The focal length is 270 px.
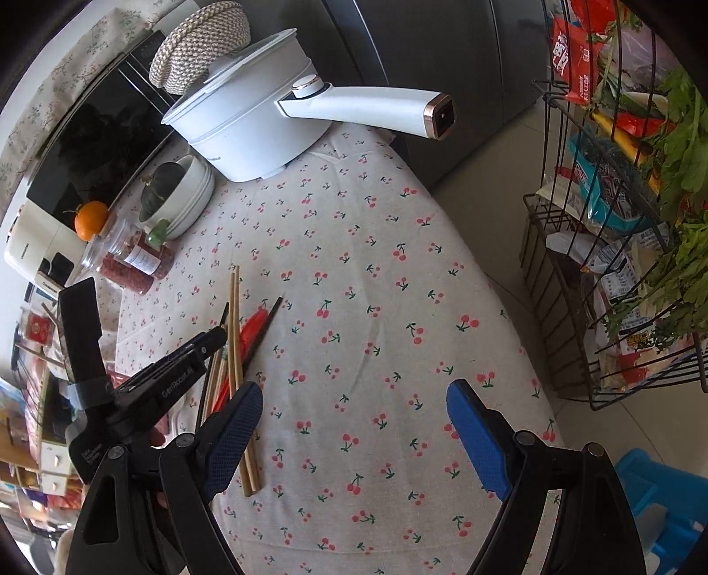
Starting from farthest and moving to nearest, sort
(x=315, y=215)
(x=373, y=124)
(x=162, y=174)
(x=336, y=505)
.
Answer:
1. (x=162, y=174)
2. (x=315, y=215)
3. (x=373, y=124)
4. (x=336, y=505)

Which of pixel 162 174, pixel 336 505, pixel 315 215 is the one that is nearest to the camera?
pixel 336 505

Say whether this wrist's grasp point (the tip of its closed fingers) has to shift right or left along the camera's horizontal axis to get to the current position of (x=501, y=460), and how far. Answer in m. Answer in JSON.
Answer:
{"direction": "right", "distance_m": 0.042}

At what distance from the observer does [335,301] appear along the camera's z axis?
248 mm

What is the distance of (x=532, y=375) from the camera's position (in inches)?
6.53

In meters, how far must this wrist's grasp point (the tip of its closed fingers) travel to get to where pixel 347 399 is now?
0.089

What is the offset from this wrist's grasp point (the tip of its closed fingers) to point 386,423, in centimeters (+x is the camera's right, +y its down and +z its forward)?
(2.2, 4.8, 6.3)

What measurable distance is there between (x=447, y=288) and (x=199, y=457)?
0.200 metres

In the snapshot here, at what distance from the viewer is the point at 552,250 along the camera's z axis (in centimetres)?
27.5

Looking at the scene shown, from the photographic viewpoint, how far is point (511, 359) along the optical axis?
0.571 ft

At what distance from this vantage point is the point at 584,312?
0.235m

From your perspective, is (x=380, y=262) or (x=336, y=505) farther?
(x=380, y=262)

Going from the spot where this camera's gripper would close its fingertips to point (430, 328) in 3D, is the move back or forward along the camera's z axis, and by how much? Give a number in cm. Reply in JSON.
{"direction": "forward", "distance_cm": 7.6}

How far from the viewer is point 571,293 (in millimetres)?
258

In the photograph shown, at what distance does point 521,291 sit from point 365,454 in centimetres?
45.4

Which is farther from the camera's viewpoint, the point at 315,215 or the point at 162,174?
the point at 162,174

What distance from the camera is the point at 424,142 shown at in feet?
1.569

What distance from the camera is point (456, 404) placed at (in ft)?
0.342

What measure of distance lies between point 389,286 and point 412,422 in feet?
0.374

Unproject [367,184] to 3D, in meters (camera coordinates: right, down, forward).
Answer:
(0.014, -0.144, 0.287)

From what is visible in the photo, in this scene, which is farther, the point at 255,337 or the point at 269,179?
the point at 269,179

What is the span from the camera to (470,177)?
0.594 meters

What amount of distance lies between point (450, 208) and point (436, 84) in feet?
0.967

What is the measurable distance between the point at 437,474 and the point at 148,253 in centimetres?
47.2

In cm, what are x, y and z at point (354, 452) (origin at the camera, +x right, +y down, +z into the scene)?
(-0.1, 10.9, 19.2)

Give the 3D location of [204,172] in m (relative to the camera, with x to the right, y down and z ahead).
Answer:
(-0.259, -0.238, 0.371)

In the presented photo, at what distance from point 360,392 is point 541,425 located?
14.2 centimetres
